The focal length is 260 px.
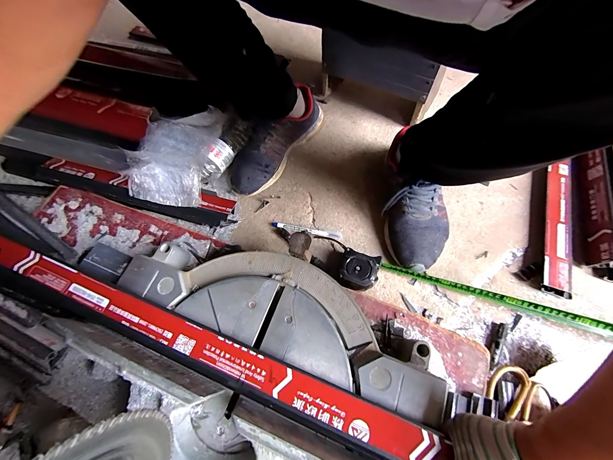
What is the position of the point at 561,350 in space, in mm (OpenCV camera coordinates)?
(406, 192, 416)

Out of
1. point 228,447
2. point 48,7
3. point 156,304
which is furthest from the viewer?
point 156,304

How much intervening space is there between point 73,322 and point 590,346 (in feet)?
2.486

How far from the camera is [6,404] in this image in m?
0.435

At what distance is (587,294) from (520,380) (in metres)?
0.208

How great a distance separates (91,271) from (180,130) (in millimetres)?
307

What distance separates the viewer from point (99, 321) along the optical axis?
362mm

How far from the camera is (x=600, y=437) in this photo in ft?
0.627

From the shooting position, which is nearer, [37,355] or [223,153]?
[37,355]

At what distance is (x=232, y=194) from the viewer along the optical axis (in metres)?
0.582

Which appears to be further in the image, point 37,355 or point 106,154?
point 106,154

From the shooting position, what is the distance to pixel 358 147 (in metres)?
0.620

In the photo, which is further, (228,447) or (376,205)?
(376,205)

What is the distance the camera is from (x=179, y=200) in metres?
0.515

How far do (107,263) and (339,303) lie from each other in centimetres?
38.7

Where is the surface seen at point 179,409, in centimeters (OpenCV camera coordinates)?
(-15.1, 21.4, 31.2)

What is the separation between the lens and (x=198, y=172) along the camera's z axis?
491 mm

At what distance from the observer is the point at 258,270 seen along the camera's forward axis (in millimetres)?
410

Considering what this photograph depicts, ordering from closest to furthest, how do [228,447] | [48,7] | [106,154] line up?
[48,7], [228,447], [106,154]

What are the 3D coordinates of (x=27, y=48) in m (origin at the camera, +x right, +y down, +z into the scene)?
(-0.258, -0.168, 0.242)

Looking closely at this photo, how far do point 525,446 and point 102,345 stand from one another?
438 mm

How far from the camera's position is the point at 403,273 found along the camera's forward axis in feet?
1.565

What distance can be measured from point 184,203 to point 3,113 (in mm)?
270
